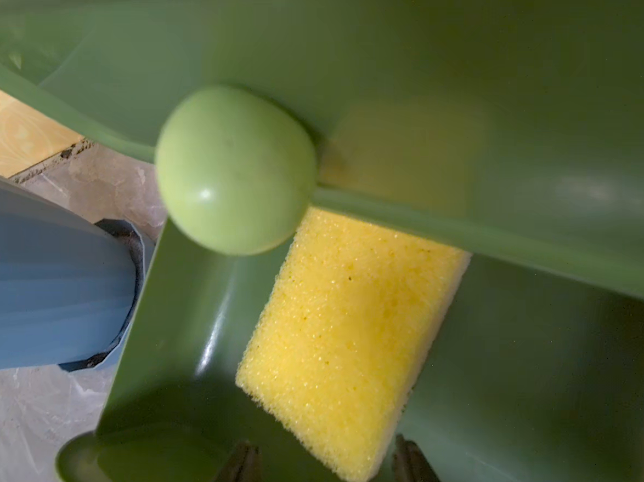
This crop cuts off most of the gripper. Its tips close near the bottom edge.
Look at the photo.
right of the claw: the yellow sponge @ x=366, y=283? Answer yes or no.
yes
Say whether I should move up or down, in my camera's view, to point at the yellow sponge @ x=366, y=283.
up
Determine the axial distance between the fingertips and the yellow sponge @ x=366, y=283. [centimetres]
5.7
